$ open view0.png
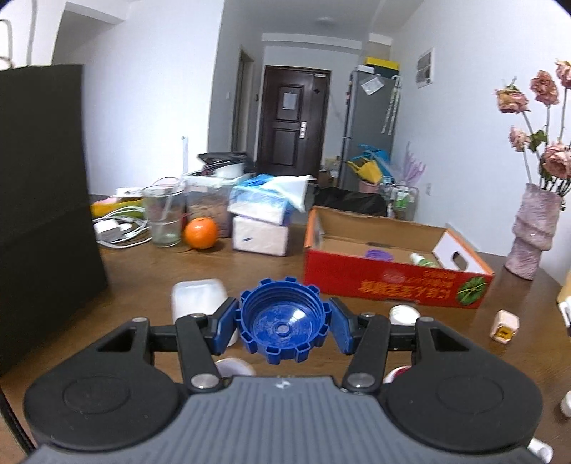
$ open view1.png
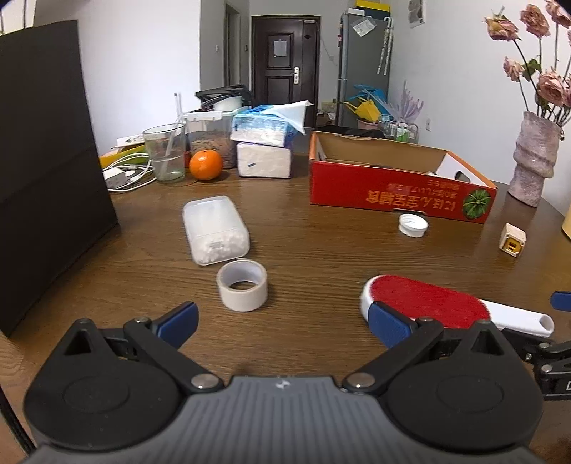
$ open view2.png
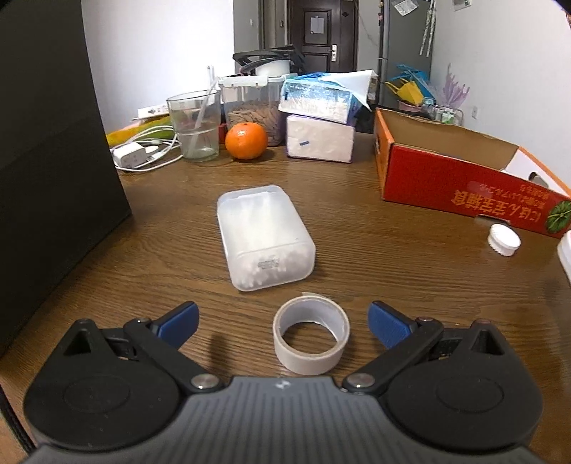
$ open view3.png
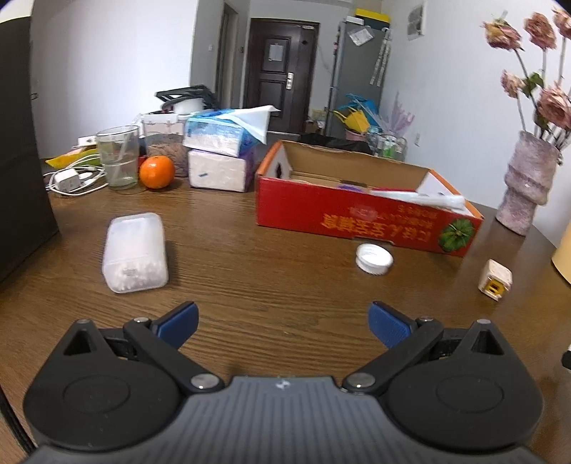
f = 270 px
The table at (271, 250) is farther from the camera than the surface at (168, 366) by 0.25 m.
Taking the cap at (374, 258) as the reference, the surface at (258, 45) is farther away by 3.39 m.
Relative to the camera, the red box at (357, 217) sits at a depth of 0.33 m.
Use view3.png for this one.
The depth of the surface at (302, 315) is 0.24 m.
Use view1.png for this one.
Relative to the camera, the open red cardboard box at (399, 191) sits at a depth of 0.37 m.
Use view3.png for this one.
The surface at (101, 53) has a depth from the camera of 1.91 m.
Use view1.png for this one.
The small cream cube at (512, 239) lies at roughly 0.30 m from the camera.
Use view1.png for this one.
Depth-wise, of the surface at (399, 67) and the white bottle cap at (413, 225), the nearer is the white bottle cap at (413, 225).
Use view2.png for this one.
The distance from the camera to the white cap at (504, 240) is 0.22 m.
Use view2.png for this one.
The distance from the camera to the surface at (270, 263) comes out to 0.19 m.
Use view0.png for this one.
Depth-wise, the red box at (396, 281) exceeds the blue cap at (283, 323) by 0.22 m.
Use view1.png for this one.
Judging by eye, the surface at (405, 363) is 0.07 m from the camera.
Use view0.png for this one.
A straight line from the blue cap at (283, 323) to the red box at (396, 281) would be 0.28 m long.
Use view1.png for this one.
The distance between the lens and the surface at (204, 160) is 0.46 m.
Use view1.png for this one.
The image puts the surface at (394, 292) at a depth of 0.22 m.
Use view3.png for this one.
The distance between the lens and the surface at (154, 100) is 2.27 m.
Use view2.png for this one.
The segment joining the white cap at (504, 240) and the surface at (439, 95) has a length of 2.49 m.
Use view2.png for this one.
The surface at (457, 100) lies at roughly 1.59 m from the camera.
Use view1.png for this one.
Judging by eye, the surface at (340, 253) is 0.31 m from the camera.
